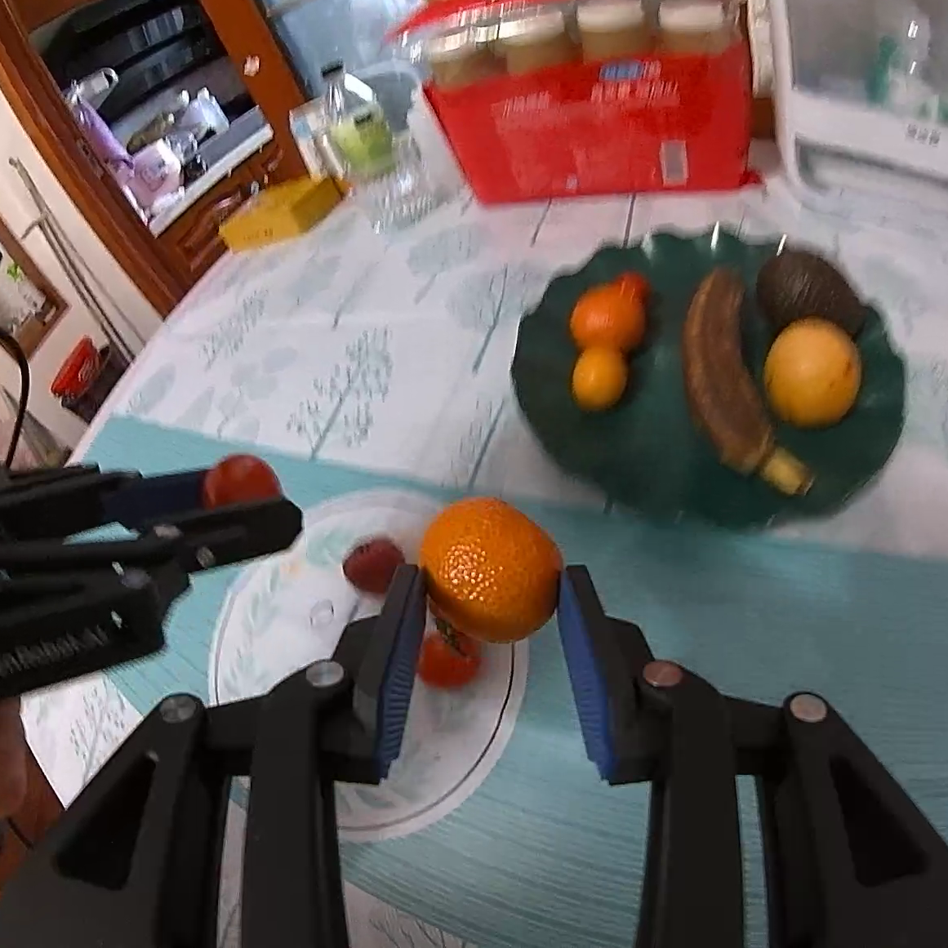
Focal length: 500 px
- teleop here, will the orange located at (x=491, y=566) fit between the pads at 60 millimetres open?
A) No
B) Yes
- B) Yes
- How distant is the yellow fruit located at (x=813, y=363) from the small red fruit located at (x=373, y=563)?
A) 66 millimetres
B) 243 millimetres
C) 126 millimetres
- B) 243 millimetres
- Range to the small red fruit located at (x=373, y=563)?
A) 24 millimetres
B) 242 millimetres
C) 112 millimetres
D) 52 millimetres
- B) 242 millimetres
